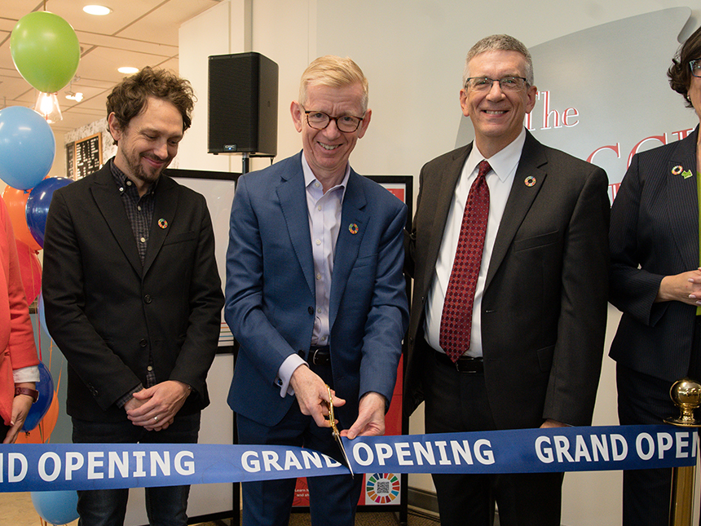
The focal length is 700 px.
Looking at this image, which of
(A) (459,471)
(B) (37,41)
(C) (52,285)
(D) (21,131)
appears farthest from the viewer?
(B) (37,41)

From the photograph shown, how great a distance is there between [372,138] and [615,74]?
4.72 ft

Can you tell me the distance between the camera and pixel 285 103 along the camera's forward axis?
4.88m

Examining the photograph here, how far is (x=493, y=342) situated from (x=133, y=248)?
3.32 ft

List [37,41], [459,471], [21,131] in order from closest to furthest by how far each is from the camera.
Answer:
[459,471] → [21,131] → [37,41]

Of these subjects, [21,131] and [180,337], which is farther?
[21,131]

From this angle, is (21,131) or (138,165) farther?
(21,131)

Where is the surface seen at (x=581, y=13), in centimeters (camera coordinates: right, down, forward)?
(104, -113, 335)

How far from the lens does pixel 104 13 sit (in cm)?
580

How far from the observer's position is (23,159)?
287 cm

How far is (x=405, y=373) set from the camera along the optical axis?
2.12 meters

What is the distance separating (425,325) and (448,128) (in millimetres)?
2010

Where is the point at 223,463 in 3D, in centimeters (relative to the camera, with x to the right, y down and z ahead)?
(-27, 42, 142)

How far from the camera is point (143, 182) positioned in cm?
196

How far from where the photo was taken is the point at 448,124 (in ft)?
12.5

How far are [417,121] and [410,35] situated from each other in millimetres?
488

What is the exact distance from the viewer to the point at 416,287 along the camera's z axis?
2.06m

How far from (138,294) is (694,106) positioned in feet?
5.25

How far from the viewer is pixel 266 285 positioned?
6.28 feet

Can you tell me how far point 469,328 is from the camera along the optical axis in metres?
1.92

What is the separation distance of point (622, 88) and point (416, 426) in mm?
1995

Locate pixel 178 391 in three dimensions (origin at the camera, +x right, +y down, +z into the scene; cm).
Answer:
(-47, 35, 186)

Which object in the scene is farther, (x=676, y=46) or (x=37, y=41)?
(x=37, y=41)
